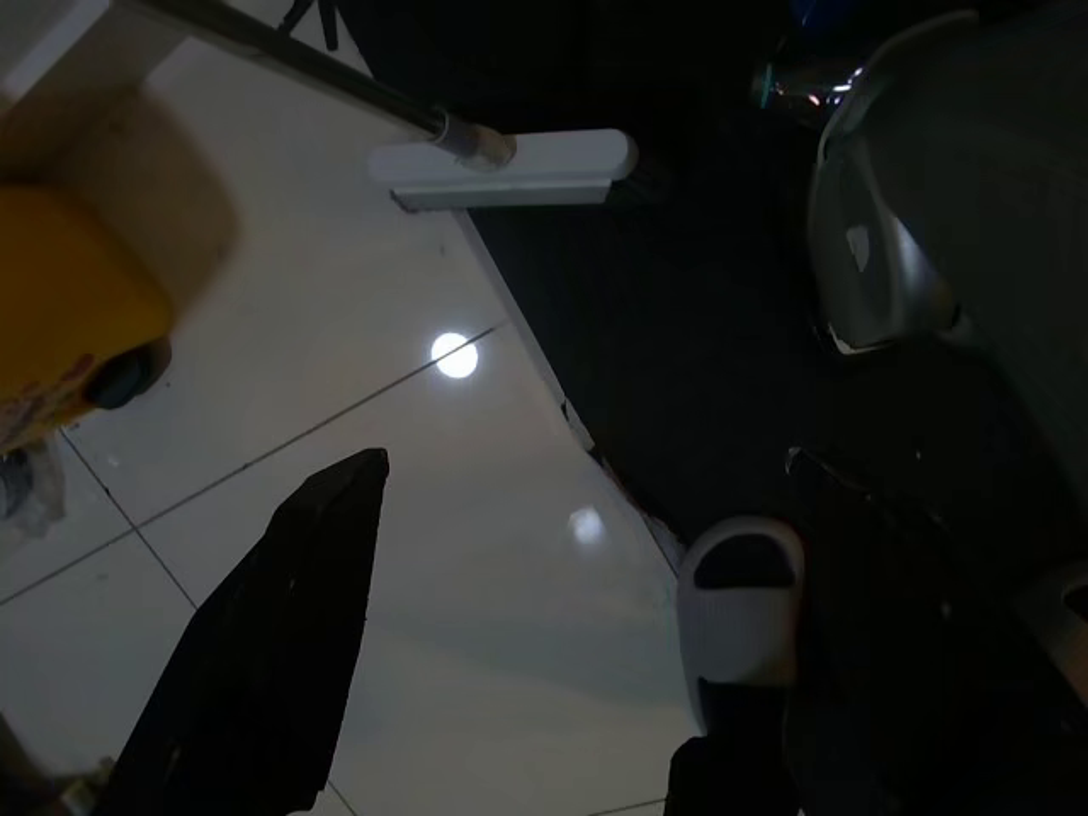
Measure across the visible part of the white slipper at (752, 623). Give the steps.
Physical span ~ 10.0 cm
Opposite edges: (679, 623), (796, 623)
Apparent span = 796 - 679 = 117 px
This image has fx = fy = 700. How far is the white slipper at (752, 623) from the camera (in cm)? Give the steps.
Distance = focal length * physical span / apparent span = 700 * 10.0 / 117 = 59.8 cm
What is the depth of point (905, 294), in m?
0.21
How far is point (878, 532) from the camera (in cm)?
8.4
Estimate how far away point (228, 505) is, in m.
0.76
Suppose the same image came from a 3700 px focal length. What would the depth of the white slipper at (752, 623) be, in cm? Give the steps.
Distance = focal length * physical span / apparent span = 3700 * 10.0 / 117 = 316.2 cm
